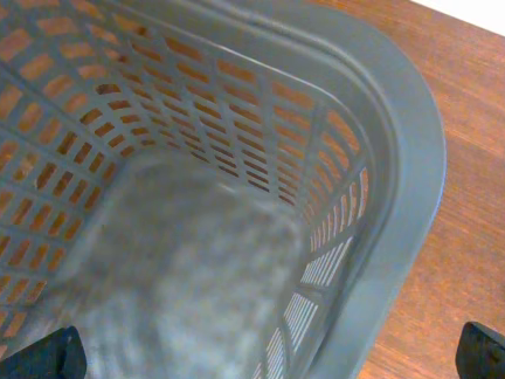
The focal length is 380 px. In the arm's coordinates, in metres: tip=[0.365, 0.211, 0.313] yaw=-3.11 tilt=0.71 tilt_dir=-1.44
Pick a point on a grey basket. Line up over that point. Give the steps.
Grey basket: at (55, 87)
Going straight down, the gripper lands at: (298, 316)
Error right in the picture ≈ -0.193 m
Error up in the picture ≈ 0.182 m
Picture right, in the arm's axes = (cos(yaw), sin(yaw)) = (cos(-3.11), sin(-3.11)) = (-1.000, -0.032)
Picture up, in the arm's axes = (-sin(yaw), cos(yaw)) = (0.032, -1.000)
Move = error right × picture right + error up × picture up = -0.193 × (-1.000, -0.032) + 0.182 × (0.032, -1.000) = (0.199, -0.176) m
Target = tip + move = (0.365, 0.211) + (0.199, -0.176) = (0.564, 0.035) m
Distance to move = √(0.199² + (-0.176)²) = 0.266 m
Lined up to begin with (within 0.02 m)? 0.266 ≥ 0.02, so no
